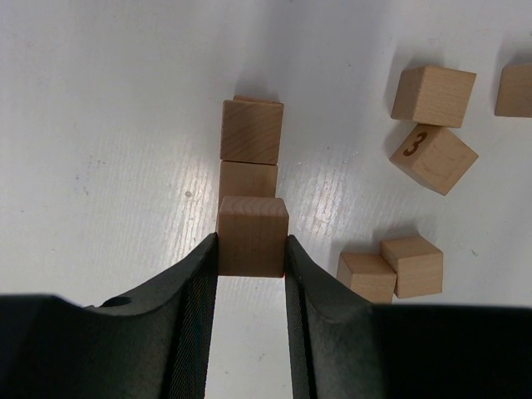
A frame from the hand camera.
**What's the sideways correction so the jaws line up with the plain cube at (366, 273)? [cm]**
7.0 cm right

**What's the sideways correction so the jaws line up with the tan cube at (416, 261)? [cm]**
10.1 cm right

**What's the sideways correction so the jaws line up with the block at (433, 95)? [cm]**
9.7 cm right

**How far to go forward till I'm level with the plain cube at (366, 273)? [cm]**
Approximately 1.5 cm

